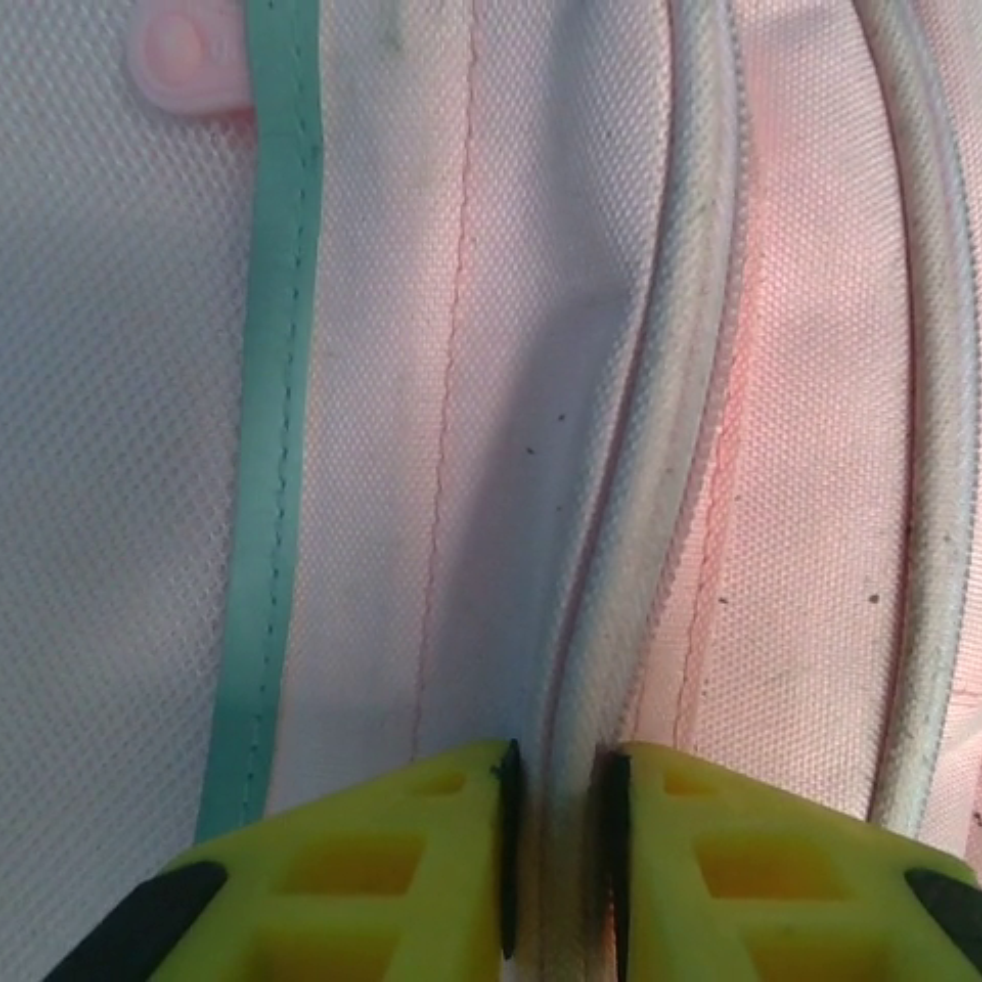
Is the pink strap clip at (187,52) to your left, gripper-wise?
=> Yes.
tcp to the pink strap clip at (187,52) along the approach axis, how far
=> The pink strap clip at (187,52): 55 millimetres.
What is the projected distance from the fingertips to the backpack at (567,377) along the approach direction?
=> 32 millimetres or so.
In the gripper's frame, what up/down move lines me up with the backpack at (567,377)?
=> Shift 39 millimetres up.
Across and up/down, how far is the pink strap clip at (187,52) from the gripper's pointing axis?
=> Move 52 millimetres left and 77 millimetres up.
